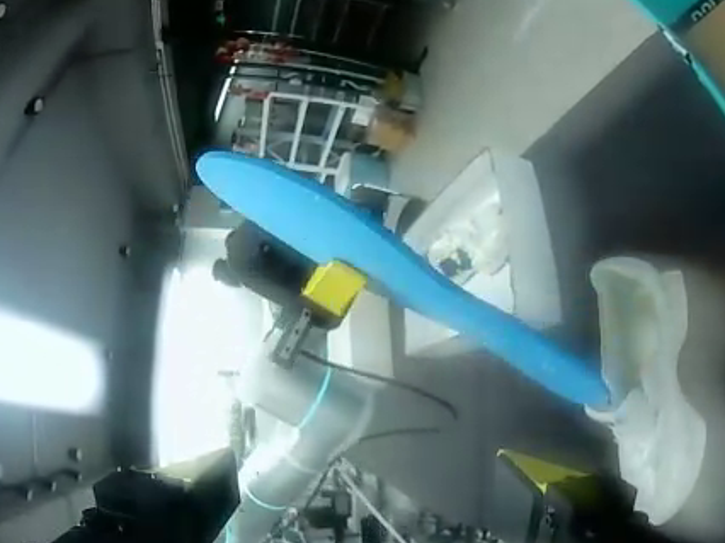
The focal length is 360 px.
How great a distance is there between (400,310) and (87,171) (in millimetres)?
3548

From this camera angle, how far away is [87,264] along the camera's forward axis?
3191 mm

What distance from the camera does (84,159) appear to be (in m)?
2.639

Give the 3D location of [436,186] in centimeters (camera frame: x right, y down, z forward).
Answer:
(55.3, -65.5, 264.1)

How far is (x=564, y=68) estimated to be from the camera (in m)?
1.346

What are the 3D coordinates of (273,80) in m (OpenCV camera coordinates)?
(-0.794, -1.740, 2.850)

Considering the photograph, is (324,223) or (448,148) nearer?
(324,223)

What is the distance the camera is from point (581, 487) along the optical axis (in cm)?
6.2

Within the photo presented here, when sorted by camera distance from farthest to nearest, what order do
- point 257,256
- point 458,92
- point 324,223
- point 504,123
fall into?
1. point 458,92
2. point 504,123
3. point 257,256
4. point 324,223

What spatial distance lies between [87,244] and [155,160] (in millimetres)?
1408

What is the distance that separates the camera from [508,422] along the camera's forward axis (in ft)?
1.799

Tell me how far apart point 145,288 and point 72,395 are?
1.832 meters

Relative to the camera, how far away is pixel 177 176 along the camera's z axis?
4.567m

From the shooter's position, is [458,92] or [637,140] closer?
[637,140]

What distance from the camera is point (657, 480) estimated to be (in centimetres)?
19.7

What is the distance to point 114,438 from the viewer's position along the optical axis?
3.536m

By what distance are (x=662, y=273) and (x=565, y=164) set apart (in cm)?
24.6
